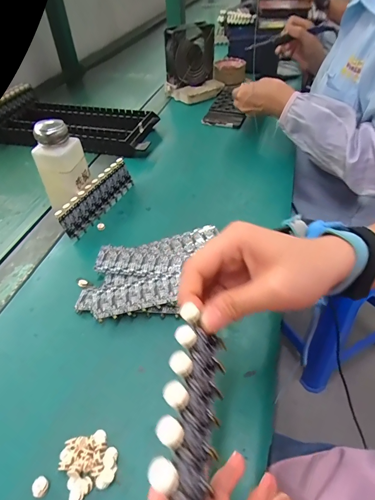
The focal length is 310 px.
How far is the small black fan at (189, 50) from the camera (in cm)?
72.6
